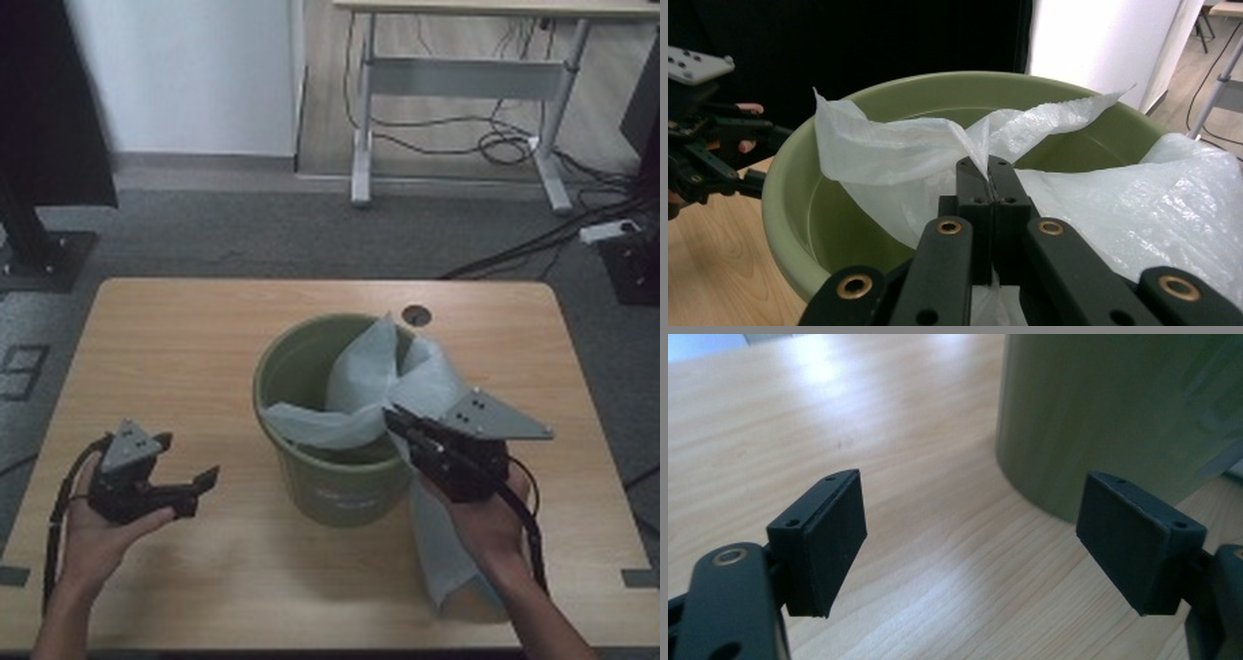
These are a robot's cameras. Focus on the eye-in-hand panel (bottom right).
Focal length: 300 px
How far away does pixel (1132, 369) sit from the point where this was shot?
5.2 in.

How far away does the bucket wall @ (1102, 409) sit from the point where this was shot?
6.0 in.

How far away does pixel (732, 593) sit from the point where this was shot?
2.2 in.

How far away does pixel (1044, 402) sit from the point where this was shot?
6.9 in.

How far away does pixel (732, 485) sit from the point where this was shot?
9.3 in.

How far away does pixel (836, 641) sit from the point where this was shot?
6.7 in.

